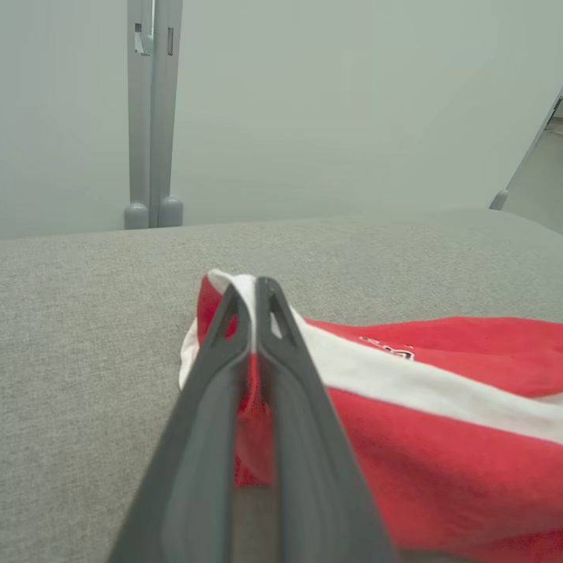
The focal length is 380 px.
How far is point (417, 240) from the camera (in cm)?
41.4
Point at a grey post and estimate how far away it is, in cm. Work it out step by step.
Location: (154, 118)
Opposite edges: (129, 114), (175, 114)
Apparent size = 175 - 129 = 46 px
Actual size: about 7.0 cm
Distance = focal length * actual size / apparent size = 380 * 7.0 / 46 = 57.8 cm
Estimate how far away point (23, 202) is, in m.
0.564
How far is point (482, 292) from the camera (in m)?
0.339
